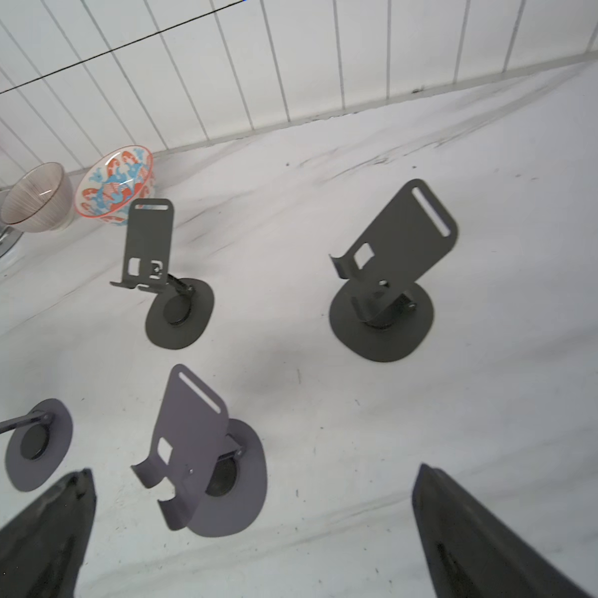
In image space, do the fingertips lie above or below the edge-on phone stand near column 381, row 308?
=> below
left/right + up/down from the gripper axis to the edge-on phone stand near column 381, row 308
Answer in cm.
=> 9.1 cm right; 2.4 cm down
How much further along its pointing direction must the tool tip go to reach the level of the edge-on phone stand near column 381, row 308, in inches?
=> 5.8 in
